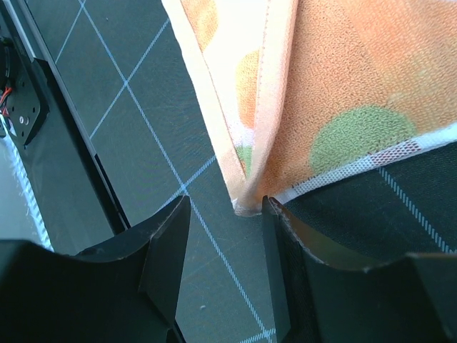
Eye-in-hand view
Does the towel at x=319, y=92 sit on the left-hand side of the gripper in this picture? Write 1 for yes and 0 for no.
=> 0
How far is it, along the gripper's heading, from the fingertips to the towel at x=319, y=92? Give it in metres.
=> Still 0.035 metres.
